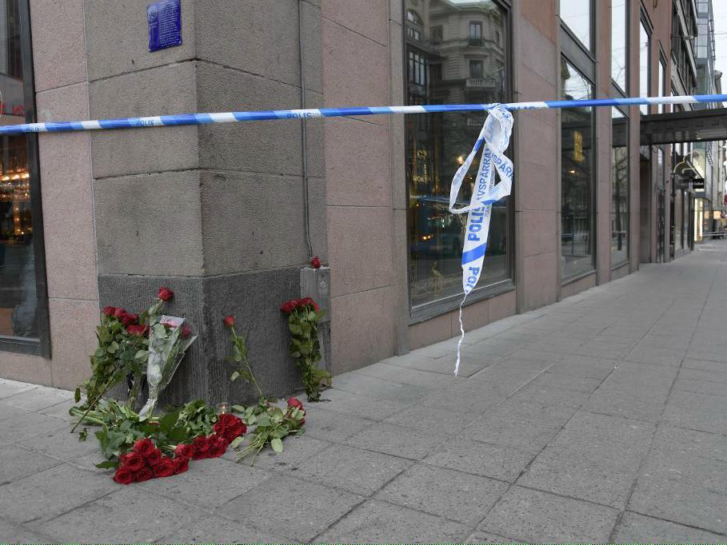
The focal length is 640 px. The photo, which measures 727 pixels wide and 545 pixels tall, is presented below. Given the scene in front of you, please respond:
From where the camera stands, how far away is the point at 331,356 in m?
5.70

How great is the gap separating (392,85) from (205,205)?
3.11 metres

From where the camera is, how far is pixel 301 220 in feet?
17.3

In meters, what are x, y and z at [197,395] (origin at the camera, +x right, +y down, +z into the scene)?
(-1.17, 0.87, 4.46)

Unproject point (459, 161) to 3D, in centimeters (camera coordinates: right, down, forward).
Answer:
(132, -153, 875)

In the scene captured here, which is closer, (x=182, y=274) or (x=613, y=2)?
(x=182, y=274)

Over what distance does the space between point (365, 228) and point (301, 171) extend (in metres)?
1.17

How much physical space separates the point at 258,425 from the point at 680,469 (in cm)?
254

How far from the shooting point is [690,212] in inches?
1616

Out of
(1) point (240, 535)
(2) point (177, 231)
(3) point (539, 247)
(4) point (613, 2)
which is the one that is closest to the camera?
(1) point (240, 535)

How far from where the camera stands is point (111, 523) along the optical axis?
2.97m

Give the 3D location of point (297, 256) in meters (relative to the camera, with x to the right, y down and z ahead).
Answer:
(-0.55, -0.13, 5.25)

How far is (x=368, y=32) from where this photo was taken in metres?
6.28

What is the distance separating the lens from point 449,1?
8.58 metres

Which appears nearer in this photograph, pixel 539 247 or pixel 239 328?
pixel 239 328

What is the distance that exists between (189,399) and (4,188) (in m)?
2.92

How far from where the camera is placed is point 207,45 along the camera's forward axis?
14.3ft

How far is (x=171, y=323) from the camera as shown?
441cm

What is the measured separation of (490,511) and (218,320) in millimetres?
2274

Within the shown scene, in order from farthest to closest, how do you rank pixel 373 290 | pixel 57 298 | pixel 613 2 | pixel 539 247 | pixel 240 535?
pixel 613 2, pixel 539 247, pixel 373 290, pixel 57 298, pixel 240 535

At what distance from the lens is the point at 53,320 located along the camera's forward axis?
211 inches

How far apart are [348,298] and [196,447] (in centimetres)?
245

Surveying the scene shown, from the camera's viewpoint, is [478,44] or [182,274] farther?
[478,44]
